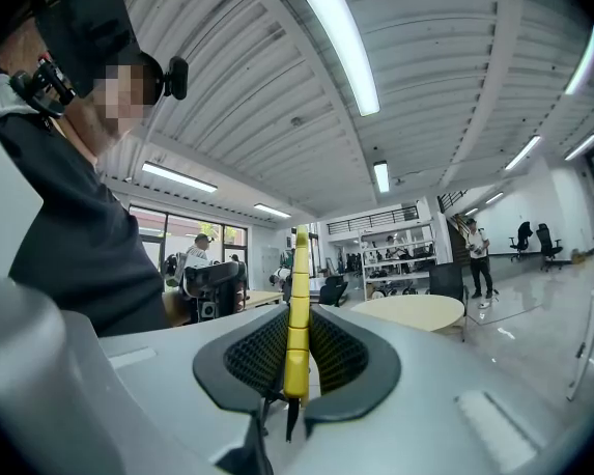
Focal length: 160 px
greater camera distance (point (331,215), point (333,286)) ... point (331,215)
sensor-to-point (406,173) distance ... 2.80 meters
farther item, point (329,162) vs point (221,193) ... point (221,193)
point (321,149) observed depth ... 2.15 meters
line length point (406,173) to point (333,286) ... 2.84 meters
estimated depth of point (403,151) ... 2.14 meters
